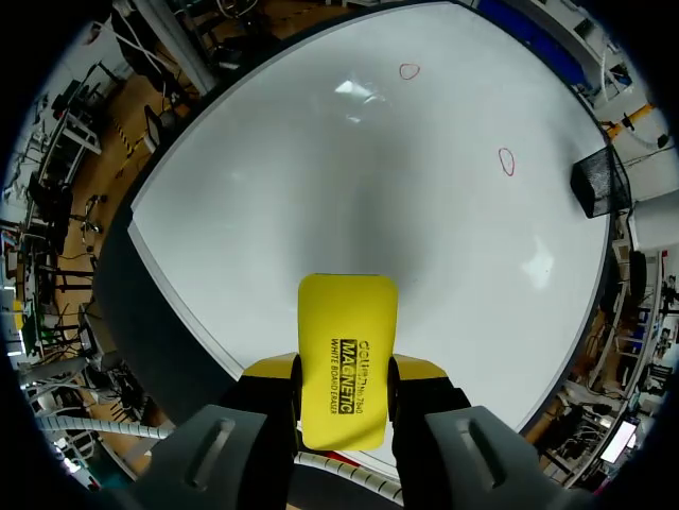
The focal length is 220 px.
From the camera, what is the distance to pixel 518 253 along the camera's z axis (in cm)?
18.1

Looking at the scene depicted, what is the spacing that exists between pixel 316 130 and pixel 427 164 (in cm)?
11.0

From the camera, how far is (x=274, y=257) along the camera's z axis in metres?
0.18

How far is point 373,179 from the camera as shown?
0.18m

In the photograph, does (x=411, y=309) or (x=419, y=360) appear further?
(x=411, y=309)

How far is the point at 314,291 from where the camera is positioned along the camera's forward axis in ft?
0.34

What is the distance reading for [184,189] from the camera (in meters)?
0.19

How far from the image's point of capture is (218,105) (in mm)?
194

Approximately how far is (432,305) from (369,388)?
103mm

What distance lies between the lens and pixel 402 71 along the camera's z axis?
0.641 ft

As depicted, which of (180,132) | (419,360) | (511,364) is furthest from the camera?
(180,132)

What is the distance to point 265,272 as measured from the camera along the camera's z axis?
180mm

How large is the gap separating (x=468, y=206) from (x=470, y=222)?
1.5 centimetres

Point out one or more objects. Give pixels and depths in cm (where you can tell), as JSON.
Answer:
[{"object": "mesh holder", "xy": [596, 181]}, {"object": "eraser", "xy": [347, 356], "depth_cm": 10.1}]

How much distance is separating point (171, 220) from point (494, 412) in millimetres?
420

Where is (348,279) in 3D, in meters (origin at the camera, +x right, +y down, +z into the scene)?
(0.002, 0.009, 0.105)

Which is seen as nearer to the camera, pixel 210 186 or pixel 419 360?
pixel 419 360

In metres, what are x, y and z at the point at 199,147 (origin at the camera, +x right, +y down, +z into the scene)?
(-0.164, -0.128, 0.190)
